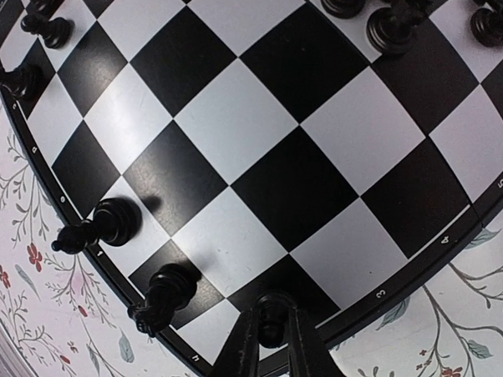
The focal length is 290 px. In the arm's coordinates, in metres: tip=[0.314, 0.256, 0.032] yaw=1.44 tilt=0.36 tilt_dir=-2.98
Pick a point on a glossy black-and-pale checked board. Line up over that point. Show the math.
Glossy black-and-pale checked board: pixel (303, 163)
Going straight down, the gripper lands at: (272, 320)
Offset right in the picture ~ 0.011 m
Offset up in the picture ~ 0.056 m
Picture right, in the arm's axes = (cos(yaw), sin(yaw)) = (cos(1.44), sin(1.44)) = (0.130, 0.991)
Picture up, in the arm's axes = (-sin(yaw), cos(yaw)) = (-0.991, 0.130)
Move = offset right * picture right + offset up * picture up = 0.011 * (0.130, 0.991) + 0.056 * (-0.991, 0.130) = (-0.054, 0.018) m
New position = tip + move = (0.314, 0.256) + (-0.054, 0.018) = (0.260, 0.274) m
Distance to move = sqrt((-0.054)**2 + 0.018**2) = 0.057 m
Already lined up (within 0.02 m)? 0.057 >= 0.02, so no
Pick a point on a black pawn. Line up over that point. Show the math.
Black pawn: pixel (115, 223)
Going straight down, the gripper lands at: (272, 320)
Offset right in the picture ~ -0.058 m
Offset up in the picture ~ 0.036 m
Picture right, in the arm's axes = (cos(yaw), sin(yaw)) = (cos(1.44), sin(1.44)) = (0.130, 0.991)
Picture up, in the arm's axes = (-sin(yaw), cos(yaw)) = (-0.991, 0.130)
Move = offset right * picture right + offset up * picture up = -0.058 * (0.130, 0.991) + 0.036 * (-0.991, 0.130) = (-0.043, -0.053) m
New position = tip + move = (0.314, 0.256) + (-0.043, -0.053) = (0.271, 0.203) m
Distance to move = sqrt((-0.043)**2 + (-0.053)**2) = 0.068 m
Already lined up (within 0.02 m)? 0.068 >= 0.02, so no
